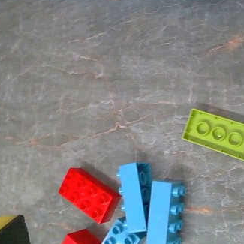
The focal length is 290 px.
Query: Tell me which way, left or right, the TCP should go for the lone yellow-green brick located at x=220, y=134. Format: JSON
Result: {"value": "right"}
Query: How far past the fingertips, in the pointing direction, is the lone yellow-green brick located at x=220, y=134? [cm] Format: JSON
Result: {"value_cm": 17.5}
